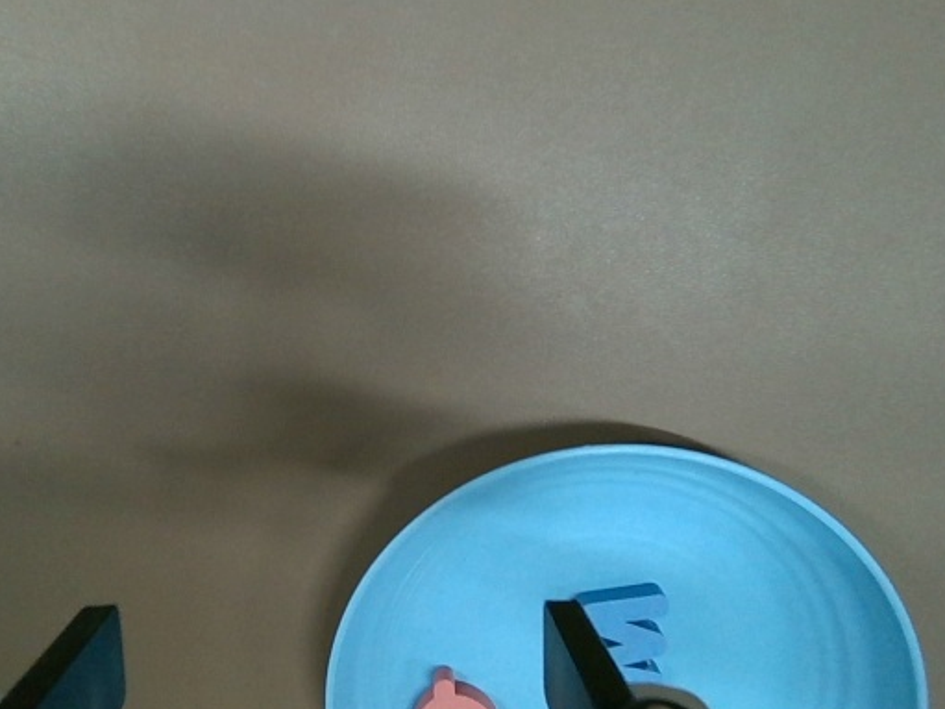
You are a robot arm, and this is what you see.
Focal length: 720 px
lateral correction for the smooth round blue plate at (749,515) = right by 13 centimetres
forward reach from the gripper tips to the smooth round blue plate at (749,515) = 7 centimetres
